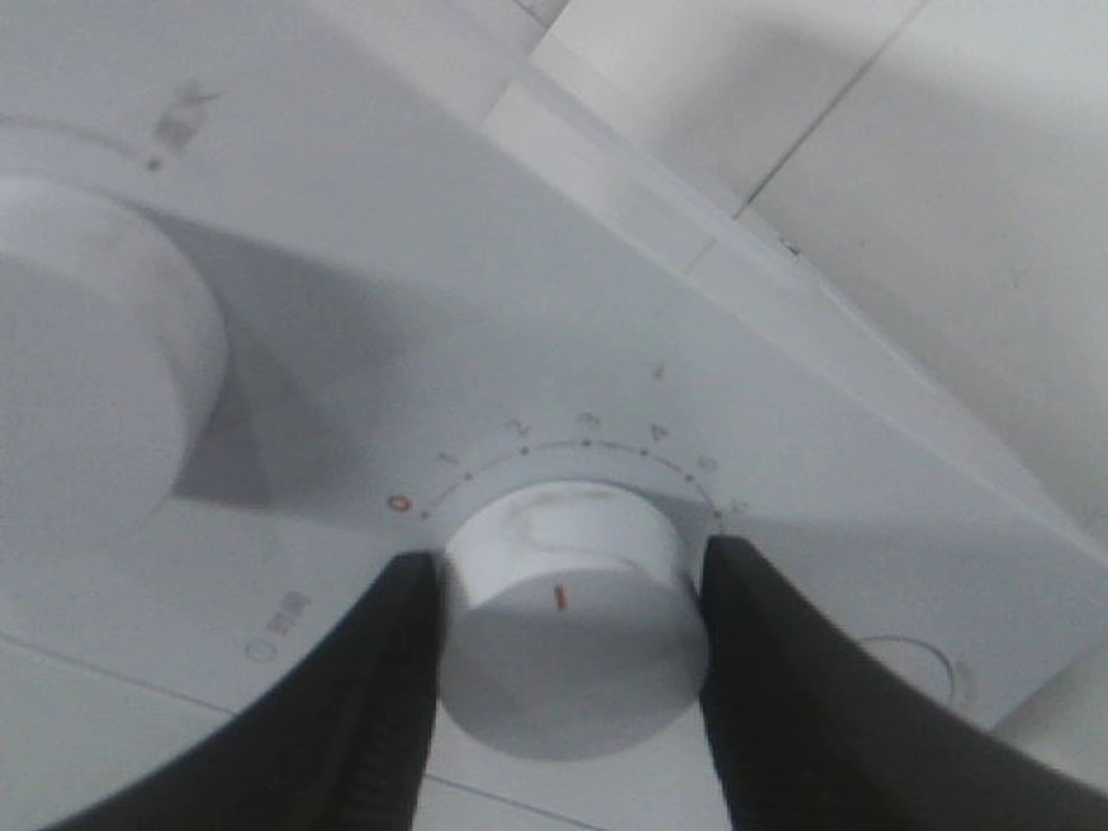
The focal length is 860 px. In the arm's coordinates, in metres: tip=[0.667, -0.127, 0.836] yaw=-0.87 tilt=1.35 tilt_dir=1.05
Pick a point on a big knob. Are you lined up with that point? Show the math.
Big knob: pixel (85, 366)
Going straight down, the gripper lands at: (556, 609)
Gap right in the picture ≈ 0.012 m (measured in the arm's xy plane; from this camera angle, the point appears left of the landing spot)
Gap up in the picture ≈ -0.001 m
Picture right, in the arm's axes = (cos(yaw), sin(yaw)) = (cos(-0.87), sin(-0.87)) = (0.645, -0.764)
Picture up, in the arm's axes = (-sin(yaw), cos(yaw)) = (0.764, 0.645)
Move = gap right × picture right + gap up × picture up = 0.012 × (0.645, -0.764) + (-0.001) × (0.764, 0.645) = (0.007, -0.010) m
Goal = tip + move = (0.667, -0.127) + (0.007, -0.010) = (0.674, -0.137) m
Distance to move = √(0.007² + (-0.010)²) = 0.012 m
Lined up (within 0.02 m)? 0.012 < 0.02, so yes
